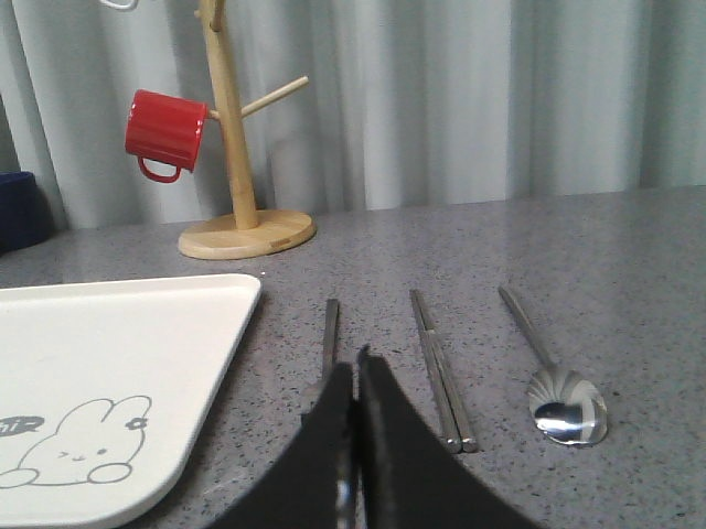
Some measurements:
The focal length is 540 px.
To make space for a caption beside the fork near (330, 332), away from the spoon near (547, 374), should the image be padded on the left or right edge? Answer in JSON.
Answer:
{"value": "left"}
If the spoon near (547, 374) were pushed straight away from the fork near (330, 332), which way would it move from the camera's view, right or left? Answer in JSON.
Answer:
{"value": "right"}
